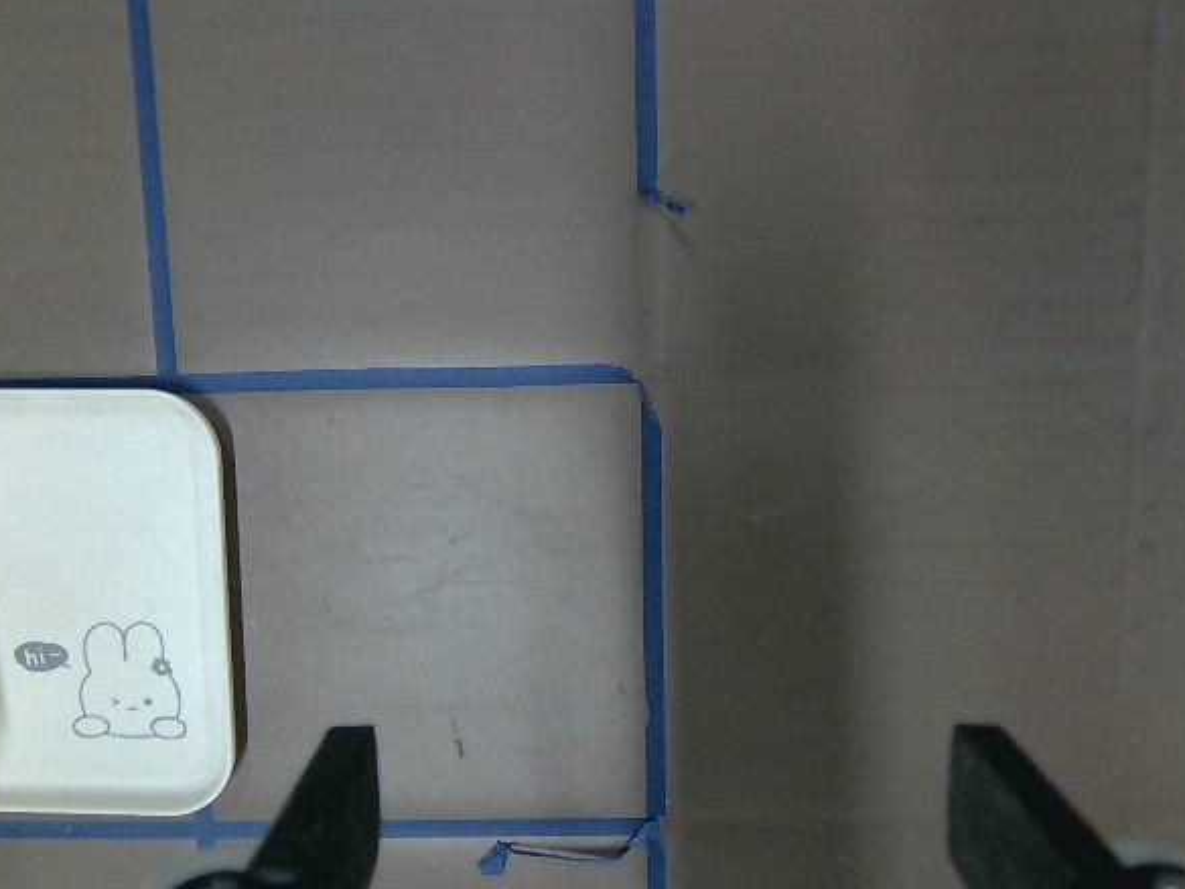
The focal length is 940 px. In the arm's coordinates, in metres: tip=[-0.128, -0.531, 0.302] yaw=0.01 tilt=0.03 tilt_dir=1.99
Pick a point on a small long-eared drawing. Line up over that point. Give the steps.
Small long-eared drawing: pixel (128, 687)
Spot straight below the gripper: (638, 470)
Offset right in the image ≈ -0.266 m
Offset up in the image ≈ -0.108 m
Image right, in the arm's axes = (cos(yaw), sin(yaw)) = (cos(0.01), sin(0.01)) = (1.000, 0.010)
Image up, in the arm's axes = (-sin(yaw), cos(yaw)) = (-0.010, 1.000)
Move = offset right · image right + offset up · image up = -0.266 · (1.000, 0.010) + (-0.108) · (-0.010, 1.000) = (-0.265, -0.111) m
Goal = tip + move = (-0.128, -0.531) + (-0.265, -0.111) = (-0.393, -0.642) m
Distance to move = √((-0.265)² + (-0.111)²) = 0.287 m
Lined up before moving (within 0.02 m)? 0.287 ≥ 0.02, so no
